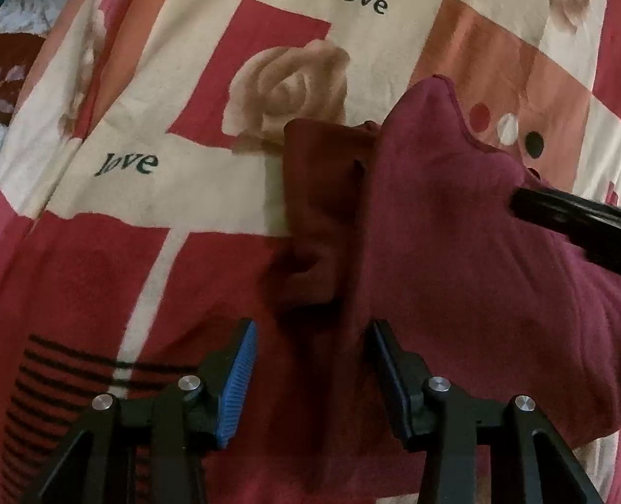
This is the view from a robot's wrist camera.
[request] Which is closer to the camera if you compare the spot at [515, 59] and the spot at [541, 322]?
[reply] spot at [541, 322]
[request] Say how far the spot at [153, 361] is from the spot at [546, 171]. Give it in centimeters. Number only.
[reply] 40.7
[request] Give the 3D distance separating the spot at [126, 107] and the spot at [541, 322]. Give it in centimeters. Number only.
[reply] 32.5
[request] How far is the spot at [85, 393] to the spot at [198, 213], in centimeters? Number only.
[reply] 11.4
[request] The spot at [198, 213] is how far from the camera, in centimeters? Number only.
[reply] 16.3
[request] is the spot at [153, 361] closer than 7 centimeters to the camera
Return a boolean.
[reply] false
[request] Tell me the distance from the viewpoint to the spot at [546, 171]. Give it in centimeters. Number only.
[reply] 26.6
